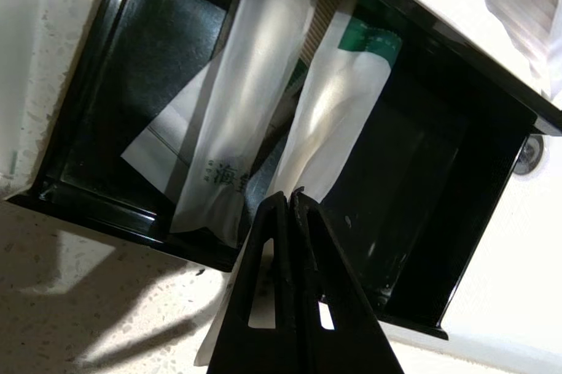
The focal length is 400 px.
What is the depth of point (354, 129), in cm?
16.8
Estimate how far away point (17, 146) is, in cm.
17.3
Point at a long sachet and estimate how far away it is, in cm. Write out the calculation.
Location: (335, 123)
Endpoints: (302, 94), (364, 123)
Size in pixels = √((364 - 302)² + (123 - 94)²) = 68 px
Physical size ≈ 2.9 cm
Depth = focal length × physical size / size in pixels = 400 × 2.9 / 68 = 17.1 cm
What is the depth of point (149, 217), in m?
0.19
